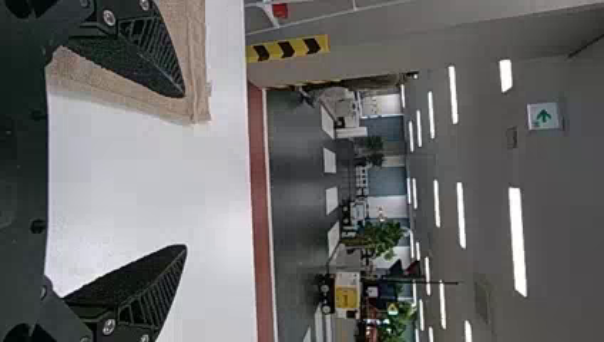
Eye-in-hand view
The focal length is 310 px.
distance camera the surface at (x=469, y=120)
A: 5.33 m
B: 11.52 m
A
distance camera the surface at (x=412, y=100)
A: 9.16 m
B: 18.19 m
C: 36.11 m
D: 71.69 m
A
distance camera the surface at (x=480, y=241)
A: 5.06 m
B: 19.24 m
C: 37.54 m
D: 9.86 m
A
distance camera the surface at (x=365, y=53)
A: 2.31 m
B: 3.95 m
A
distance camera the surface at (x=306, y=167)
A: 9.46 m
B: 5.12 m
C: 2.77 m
B
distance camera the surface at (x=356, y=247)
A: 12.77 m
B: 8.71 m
B
